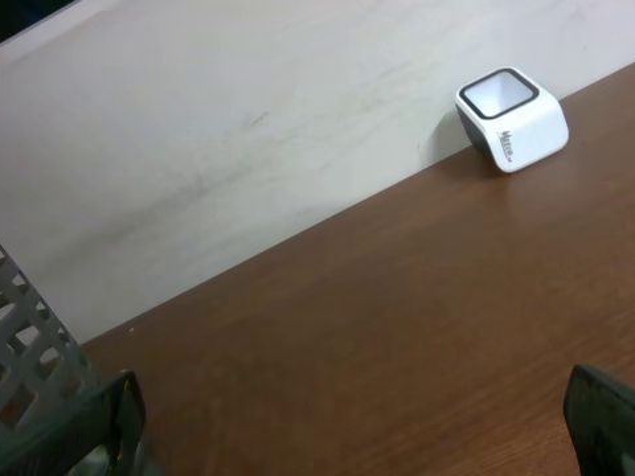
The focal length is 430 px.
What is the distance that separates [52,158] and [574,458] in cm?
65.1

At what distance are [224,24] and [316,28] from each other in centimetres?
11.3

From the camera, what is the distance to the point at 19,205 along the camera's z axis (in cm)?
61.6

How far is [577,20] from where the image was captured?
54.7 centimetres

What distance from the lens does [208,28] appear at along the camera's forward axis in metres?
0.537

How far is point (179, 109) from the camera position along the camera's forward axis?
57.3 centimetres

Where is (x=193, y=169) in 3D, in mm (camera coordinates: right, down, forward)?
(-167, -93, 607)

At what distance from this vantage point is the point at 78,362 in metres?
0.344

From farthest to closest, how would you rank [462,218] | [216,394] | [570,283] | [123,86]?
[123,86], [462,218], [216,394], [570,283]

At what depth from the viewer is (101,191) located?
0.613m

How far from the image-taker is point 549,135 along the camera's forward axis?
0.468 metres

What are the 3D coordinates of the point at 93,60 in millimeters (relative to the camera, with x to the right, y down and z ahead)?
(-271, -217, 547)

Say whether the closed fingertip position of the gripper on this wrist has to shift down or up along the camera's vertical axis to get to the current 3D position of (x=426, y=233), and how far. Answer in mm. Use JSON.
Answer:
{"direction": "up", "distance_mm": 39}

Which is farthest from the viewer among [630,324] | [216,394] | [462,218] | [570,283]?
[462,218]

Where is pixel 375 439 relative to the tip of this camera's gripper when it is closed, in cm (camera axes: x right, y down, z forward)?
(3.1, 10.3, 19.4)

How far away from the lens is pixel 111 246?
64.6 centimetres

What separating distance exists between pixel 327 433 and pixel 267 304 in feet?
0.731

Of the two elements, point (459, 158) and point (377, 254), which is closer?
point (377, 254)

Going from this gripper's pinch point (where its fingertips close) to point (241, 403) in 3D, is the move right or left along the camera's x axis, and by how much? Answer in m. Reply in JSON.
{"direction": "left", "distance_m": 0.075}

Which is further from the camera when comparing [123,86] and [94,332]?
[94,332]

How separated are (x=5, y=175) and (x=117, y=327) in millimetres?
263

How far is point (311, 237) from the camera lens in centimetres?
61.9

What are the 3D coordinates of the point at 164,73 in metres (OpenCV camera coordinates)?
(-0.190, -0.206, 0.556)

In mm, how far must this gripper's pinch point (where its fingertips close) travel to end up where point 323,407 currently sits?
261

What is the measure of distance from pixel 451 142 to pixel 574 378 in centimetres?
56.8

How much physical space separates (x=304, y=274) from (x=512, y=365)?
29.9 cm

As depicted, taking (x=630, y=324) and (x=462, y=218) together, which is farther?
(x=462, y=218)
